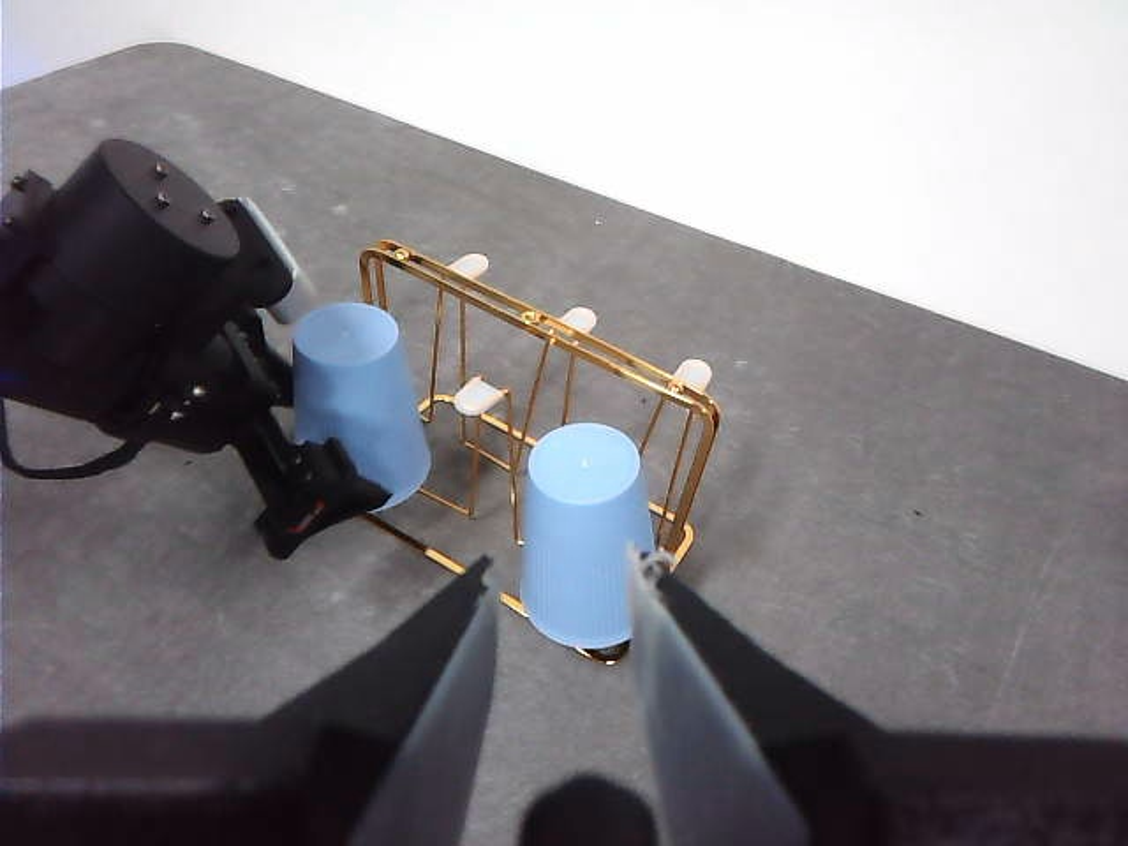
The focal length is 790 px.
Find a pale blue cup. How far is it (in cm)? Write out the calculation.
Position in the image: (355, 397)
Endpoints: (296, 422), (412, 393)
Span in pixels = √((412 - 296)² + (422 - 393)²) = 120 px
Actual span ≈ 6.3 cm
Distance from the camera = focal length × actual span / span in pixels = 790 × 6.3 / 120 = 41.5 cm
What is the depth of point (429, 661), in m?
0.091
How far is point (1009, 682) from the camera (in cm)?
50.3
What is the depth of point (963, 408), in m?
0.687
